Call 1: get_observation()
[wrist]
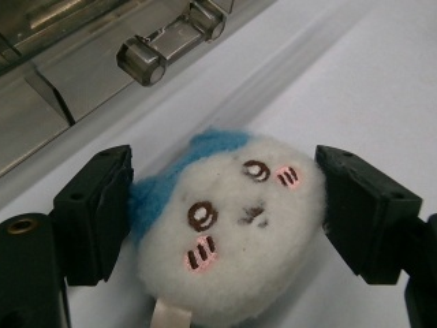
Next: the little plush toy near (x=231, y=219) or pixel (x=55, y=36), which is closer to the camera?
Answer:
little plush toy near (x=231, y=219)
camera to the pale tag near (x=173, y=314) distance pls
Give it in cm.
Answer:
7.1
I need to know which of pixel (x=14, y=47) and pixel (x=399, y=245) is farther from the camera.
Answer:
pixel (x=14, y=47)
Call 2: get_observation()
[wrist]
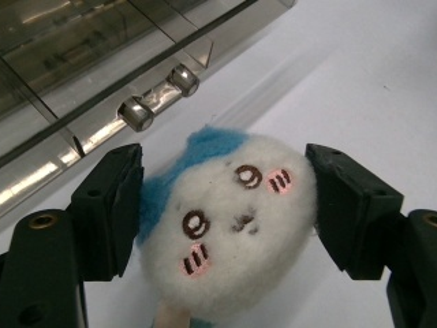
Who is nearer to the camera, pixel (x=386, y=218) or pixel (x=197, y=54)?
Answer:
pixel (x=386, y=218)
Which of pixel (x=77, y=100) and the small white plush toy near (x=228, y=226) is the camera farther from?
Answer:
pixel (x=77, y=100)
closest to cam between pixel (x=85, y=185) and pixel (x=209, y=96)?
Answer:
pixel (x=85, y=185)
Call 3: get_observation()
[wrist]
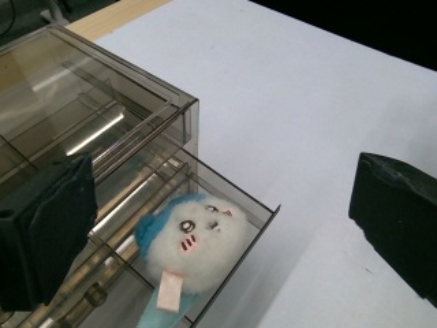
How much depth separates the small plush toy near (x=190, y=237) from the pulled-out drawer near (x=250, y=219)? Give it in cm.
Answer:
3.2
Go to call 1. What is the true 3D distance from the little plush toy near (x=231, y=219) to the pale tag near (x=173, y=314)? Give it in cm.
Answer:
2.7
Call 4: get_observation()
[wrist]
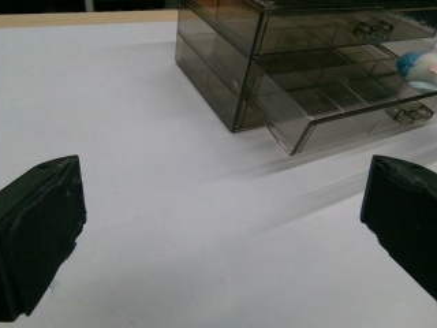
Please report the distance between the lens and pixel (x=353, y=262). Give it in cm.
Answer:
19.2
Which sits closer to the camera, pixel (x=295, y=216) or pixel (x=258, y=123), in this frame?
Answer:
pixel (x=295, y=216)
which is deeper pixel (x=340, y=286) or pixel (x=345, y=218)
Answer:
pixel (x=345, y=218)
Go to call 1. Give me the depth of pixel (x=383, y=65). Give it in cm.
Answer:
16.0
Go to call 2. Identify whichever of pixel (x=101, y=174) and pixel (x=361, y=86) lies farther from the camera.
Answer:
pixel (x=361, y=86)
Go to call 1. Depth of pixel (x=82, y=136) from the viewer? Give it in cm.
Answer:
12.0
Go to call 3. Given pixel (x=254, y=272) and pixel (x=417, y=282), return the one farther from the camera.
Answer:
pixel (x=254, y=272)
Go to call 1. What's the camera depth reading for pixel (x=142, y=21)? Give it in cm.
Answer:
15.1
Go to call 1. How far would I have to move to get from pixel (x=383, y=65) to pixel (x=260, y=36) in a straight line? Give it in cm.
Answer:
6.7
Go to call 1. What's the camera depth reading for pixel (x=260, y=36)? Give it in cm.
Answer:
15.6
